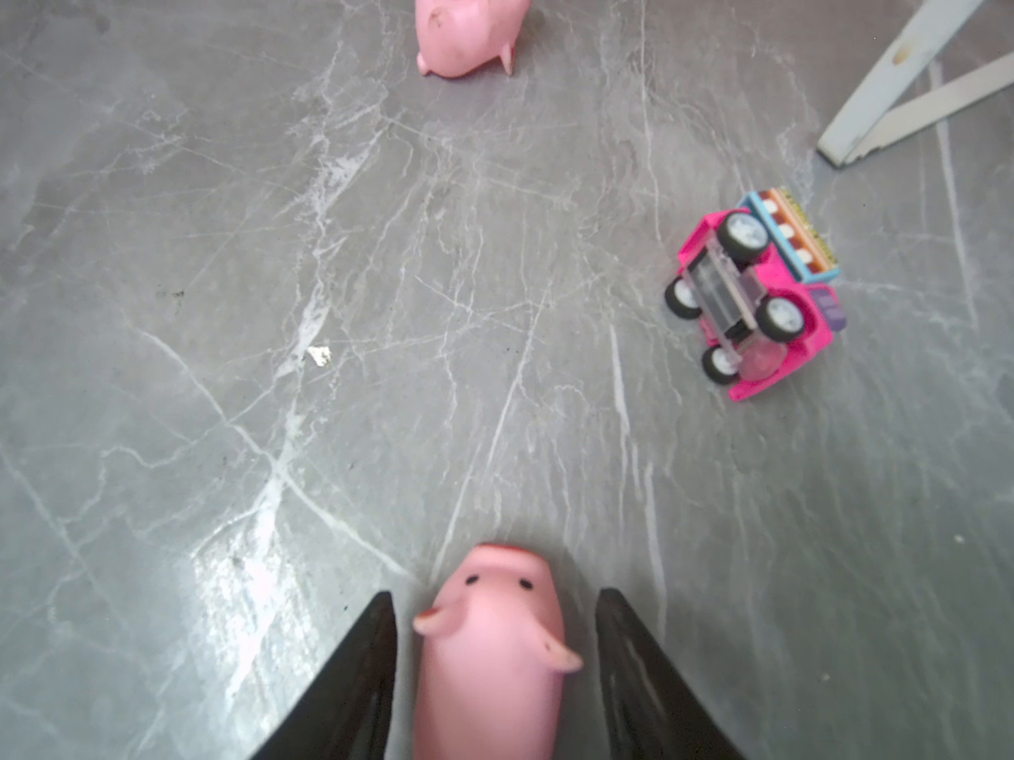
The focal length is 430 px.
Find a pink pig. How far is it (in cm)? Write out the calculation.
Position in the image: (496, 655)
Edges: (423, 652), (573, 652)
Span in the image = 573 − 423 = 150 px
True span ≈ 3.0 cm
Distance = focal length × true span / span in the image = 430 × 3.0 / 150 = 8.6 cm
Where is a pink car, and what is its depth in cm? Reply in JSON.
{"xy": [771, 318], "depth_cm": 10.3}
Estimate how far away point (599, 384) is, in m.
0.128
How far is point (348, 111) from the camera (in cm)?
17.0
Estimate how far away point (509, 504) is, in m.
0.116
